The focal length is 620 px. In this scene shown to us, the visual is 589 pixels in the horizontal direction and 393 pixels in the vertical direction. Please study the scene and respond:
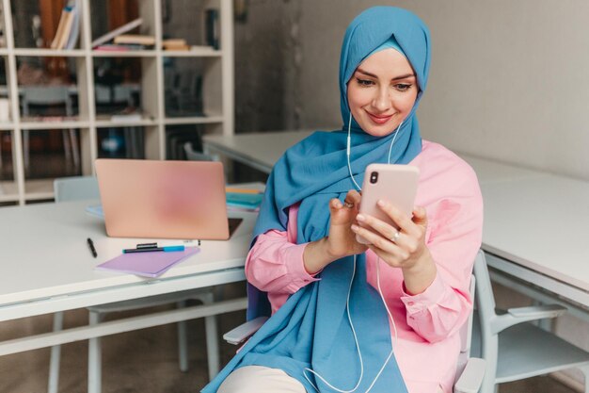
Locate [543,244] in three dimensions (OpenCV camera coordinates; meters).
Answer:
(0.65, 0.13, 1.63)

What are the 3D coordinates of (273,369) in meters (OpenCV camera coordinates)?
(-0.04, 0.36, 1.28)

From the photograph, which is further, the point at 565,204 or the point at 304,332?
the point at 565,204

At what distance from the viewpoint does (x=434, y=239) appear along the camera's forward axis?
1.29 meters

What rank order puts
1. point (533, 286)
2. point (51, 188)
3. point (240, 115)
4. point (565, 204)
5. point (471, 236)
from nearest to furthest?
point (471, 236) → point (565, 204) → point (533, 286) → point (51, 188) → point (240, 115)

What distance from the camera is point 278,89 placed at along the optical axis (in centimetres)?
493

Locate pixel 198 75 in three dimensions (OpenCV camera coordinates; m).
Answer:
(-0.71, -0.89, 4.56)

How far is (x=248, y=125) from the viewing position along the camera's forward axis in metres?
5.41

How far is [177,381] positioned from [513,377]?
1.34m

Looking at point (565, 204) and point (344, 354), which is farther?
point (565, 204)

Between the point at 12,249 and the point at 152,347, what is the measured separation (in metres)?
1.23

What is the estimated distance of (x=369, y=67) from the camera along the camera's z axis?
1312 millimetres

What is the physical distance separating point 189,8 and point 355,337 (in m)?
4.52

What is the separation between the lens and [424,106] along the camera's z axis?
3289mm

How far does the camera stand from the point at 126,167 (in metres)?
1.64

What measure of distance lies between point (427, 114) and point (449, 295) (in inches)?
86.4

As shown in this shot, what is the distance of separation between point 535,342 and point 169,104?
363cm

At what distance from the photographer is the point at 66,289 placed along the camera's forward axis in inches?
54.1

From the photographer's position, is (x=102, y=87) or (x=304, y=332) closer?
(x=304, y=332)

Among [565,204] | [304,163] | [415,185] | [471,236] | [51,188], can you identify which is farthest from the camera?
[51,188]

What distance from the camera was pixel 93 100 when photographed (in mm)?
3615

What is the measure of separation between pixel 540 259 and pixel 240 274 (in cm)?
74

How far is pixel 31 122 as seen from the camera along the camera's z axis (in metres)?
3.49
